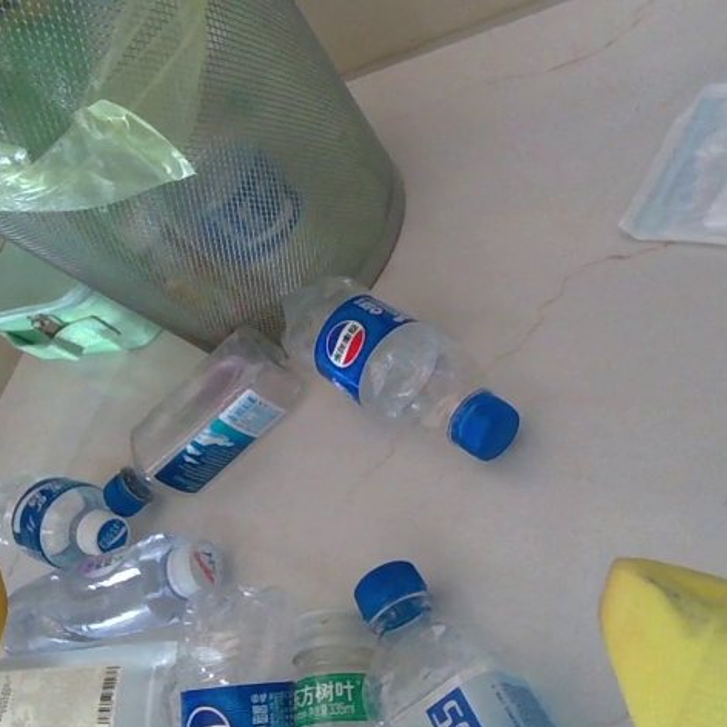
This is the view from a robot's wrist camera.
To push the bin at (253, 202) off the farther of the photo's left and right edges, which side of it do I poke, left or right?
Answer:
left
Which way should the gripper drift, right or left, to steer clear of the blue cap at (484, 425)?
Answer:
left
